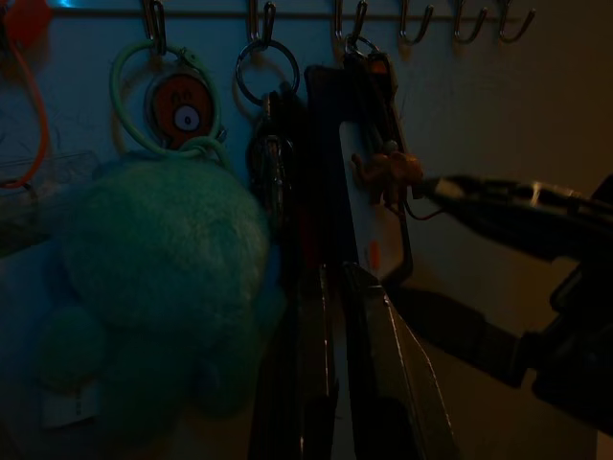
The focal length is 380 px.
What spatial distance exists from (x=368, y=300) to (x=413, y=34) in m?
0.19

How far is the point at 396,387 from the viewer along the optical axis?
0.221 ft

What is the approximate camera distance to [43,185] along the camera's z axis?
0.384 feet

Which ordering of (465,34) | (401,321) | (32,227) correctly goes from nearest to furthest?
(401,321) → (32,227) → (465,34)

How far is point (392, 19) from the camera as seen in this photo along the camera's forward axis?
20.5cm

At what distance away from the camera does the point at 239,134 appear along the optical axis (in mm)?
162

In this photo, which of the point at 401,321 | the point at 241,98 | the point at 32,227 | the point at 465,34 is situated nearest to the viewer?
the point at 401,321

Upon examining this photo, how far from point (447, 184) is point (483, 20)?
151 millimetres

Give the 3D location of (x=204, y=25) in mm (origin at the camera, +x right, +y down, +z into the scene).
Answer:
(-40, -79, 147)

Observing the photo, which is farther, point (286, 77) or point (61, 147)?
point (286, 77)

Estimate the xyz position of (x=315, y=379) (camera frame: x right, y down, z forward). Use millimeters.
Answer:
(2, 27, 70)

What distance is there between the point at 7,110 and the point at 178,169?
0.171 ft

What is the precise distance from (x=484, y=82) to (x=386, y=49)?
0.316 feet

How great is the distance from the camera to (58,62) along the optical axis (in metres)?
0.12

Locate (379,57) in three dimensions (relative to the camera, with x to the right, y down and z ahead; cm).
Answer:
(3.4, -8.0, 17.7)

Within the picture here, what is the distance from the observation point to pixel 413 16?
213 mm

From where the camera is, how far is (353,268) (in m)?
0.10

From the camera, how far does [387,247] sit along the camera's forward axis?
0.18 metres

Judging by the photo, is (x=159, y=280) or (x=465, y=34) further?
(x=465, y=34)

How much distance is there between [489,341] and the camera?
0.17 m

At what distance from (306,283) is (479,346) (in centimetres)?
11.8

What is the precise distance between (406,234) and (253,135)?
0.09 meters
